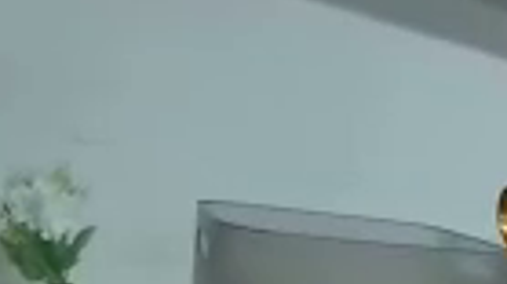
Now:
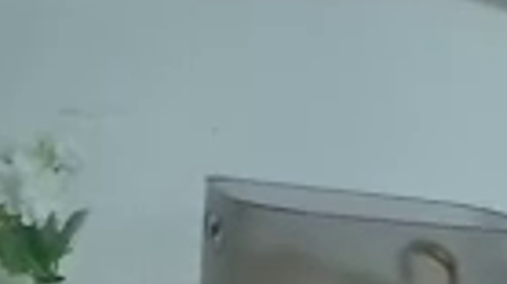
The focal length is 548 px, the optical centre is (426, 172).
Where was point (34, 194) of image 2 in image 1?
[52, 214]
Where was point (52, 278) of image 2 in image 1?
out of view
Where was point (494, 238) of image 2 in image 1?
[449, 256]
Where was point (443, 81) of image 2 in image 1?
[416, 115]
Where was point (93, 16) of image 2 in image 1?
[102, 56]
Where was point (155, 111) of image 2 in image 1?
[156, 140]
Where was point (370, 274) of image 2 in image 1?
out of view
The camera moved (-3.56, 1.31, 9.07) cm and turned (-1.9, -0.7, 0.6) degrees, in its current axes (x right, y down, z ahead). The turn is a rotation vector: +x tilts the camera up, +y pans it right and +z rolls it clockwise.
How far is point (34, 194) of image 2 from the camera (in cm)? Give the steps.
Same point in image 1: (52, 214)
Lens distortion: too large to triangulate
Estimated depth ≈ 43.2 cm
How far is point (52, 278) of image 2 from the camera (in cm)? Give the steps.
Same point in image 1: out of view, so can't triangulate
Estimated depth ≈ 51.9 cm
